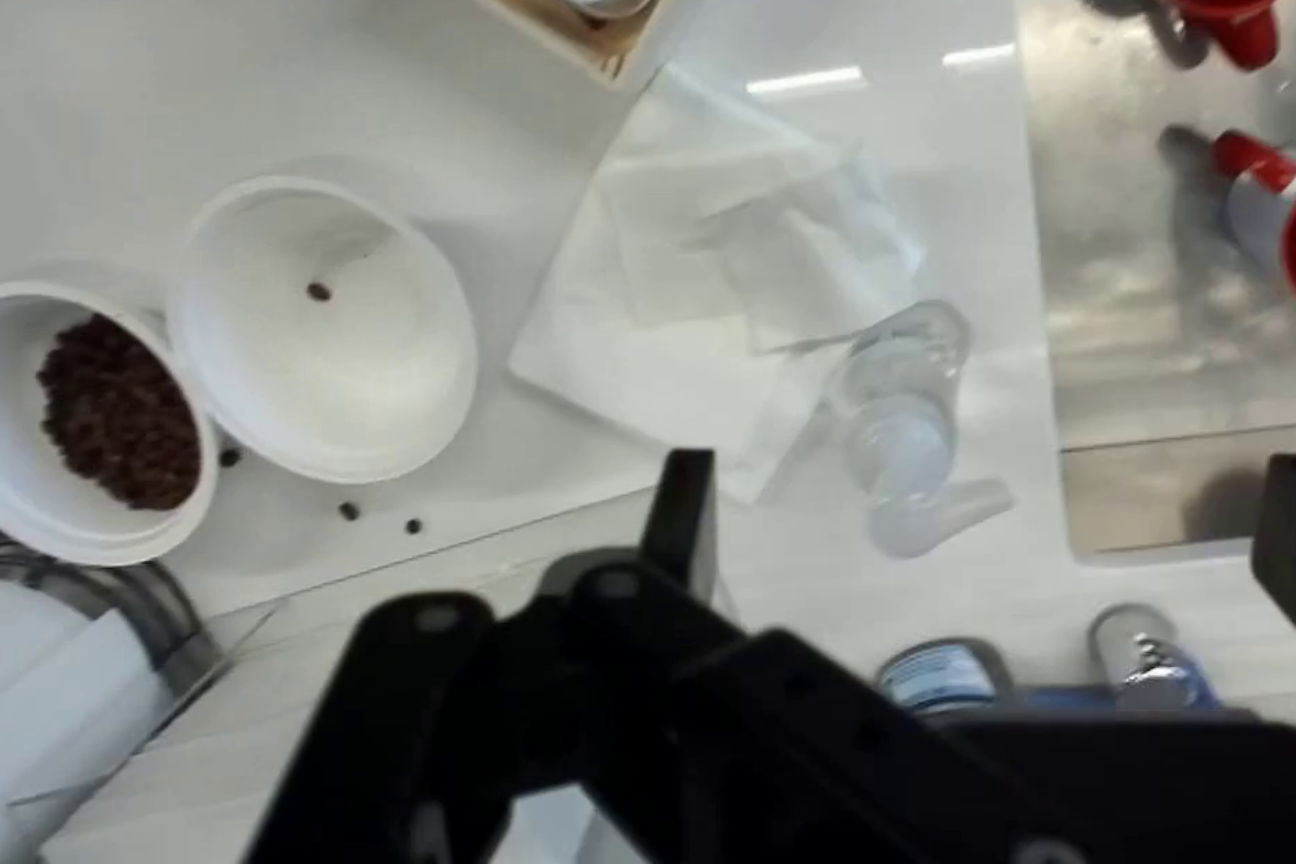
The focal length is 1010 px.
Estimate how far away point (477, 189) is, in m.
0.514
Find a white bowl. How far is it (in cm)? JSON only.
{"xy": [335, 379], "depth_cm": 54.7}
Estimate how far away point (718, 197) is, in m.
0.492
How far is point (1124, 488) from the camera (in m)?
0.645
